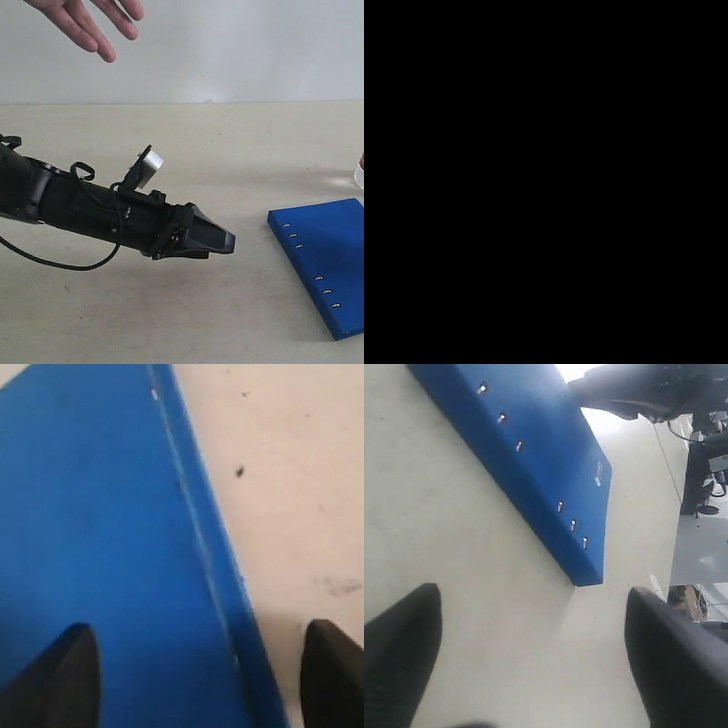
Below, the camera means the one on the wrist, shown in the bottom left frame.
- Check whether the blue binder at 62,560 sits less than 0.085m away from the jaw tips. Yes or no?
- Yes.
